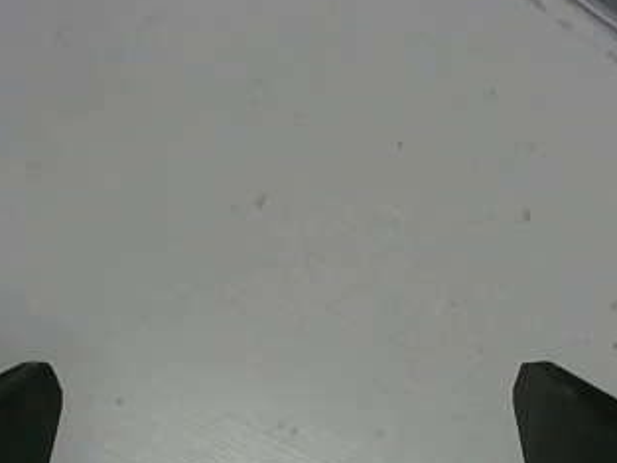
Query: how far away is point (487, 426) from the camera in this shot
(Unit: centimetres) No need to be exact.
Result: roughly 45 cm
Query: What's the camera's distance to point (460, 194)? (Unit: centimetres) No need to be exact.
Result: roughly 48 cm
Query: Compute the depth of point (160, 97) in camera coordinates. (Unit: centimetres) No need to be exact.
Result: roughly 42 cm
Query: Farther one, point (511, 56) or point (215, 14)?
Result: point (511, 56)
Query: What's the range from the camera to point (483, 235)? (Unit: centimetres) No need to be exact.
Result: roughly 48 cm
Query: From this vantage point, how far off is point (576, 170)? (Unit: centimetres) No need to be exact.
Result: roughly 52 cm
